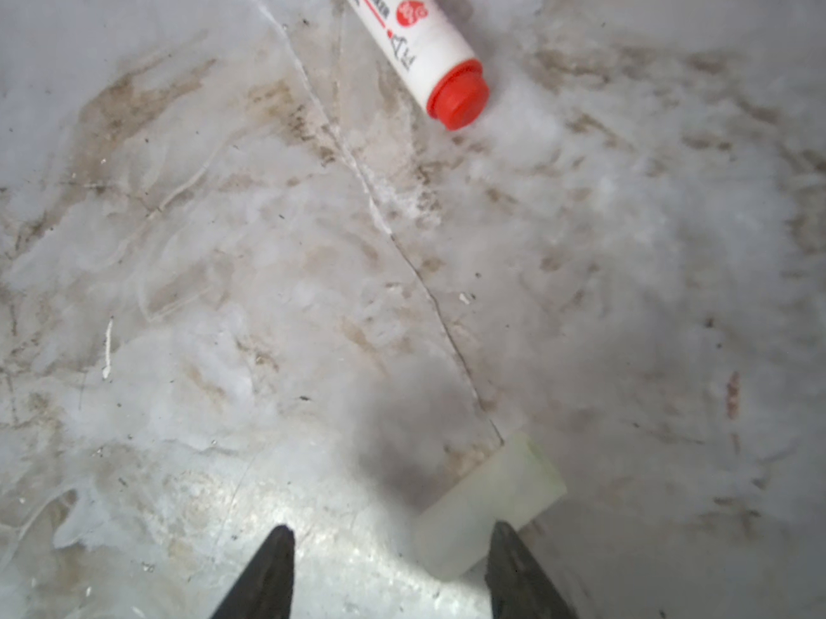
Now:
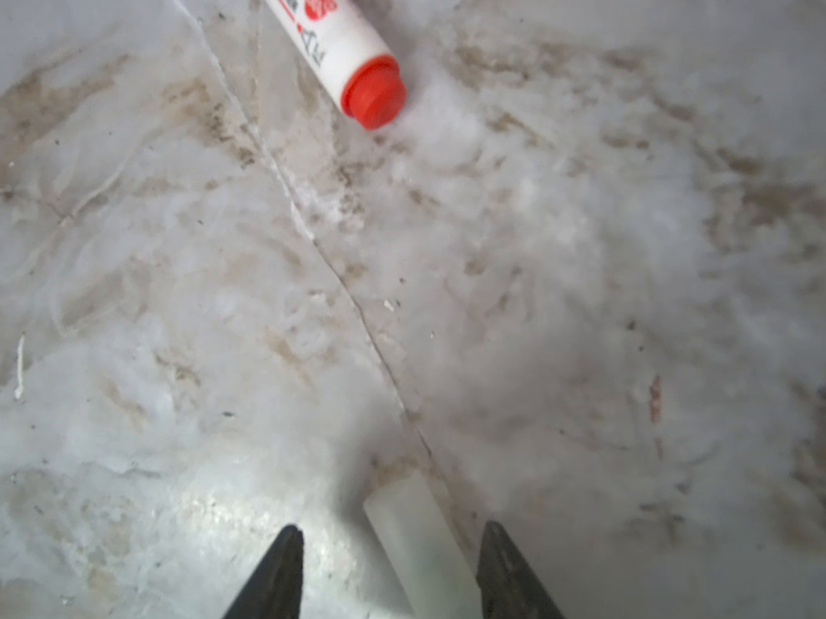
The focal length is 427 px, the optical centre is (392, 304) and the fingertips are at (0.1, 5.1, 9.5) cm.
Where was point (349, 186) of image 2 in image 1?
[426, 184]
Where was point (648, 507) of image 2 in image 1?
[722, 501]
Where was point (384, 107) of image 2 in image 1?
[468, 109]
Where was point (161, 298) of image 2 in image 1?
[242, 288]
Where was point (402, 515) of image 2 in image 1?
[472, 499]
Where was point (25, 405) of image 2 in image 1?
[112, 384]
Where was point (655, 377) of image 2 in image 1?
[733, 373]
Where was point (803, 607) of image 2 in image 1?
out of view
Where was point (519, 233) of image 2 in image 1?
[597, 231]
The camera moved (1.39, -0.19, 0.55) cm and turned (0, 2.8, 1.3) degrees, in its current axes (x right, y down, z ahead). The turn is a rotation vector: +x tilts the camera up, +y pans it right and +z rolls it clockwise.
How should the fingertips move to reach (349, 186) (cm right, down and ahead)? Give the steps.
In image 1: (426, 184)
Lens distortion: small
With the camera's turn undone = (426, 184) rotated by (0, -2.8, -1.3) degrees = (402, 184)
Parallax in x = 402 - 349 = 53 px
Pixels from centre = 402 - 392 = 10 px
Depth = (focal length * move right - pixels from centre * move ahead) / parallax = (427 * 1.39 - 10 * 0.55) / 53 = (593.53 - 5.5) / 53 = 588.03 / 53 = 11.1 cm
Right of the camera: about -1.1 cm
Down from the camera: about -2.9 cm
From the fingertips = (right, down, depth) - fingertips = (-1.1, -2.9, 11.1) - (0.1, 5.1, 9.5) = (-1.2, -8.0, 1.6) cm
Would the fingertips close on that exact spot? no
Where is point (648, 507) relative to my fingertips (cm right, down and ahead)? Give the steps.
In image 1: (722, 501)
Lens distortion: small
With the camera's turn undone = (722, 501) rotated by (0, -2.8, -1.3) degrees = (694, 487)
Parallax in x = 694 - 648 = 46 px
Pixels from centre = 694 - 392 = 302 px
Depth = (focal length * move right - pixels from centre * move ahead) / parallax = (427 * 1.39 - 302 * 0.55) / 46 = (593.53 - 166.1) / 46 = 427.43 / 46 = 9.3 cm
Right of the camera: about 5.6 cm
Down from the camera: about 4.1 cm
From the fingertips = (right, down, depth) - fingertips = (5.6, 4.1, 9.3) - (0.1, 5.1, 9.5) = (5.5, -1.0, -0.2) cm
Would the fingertips close on that exact spot? no
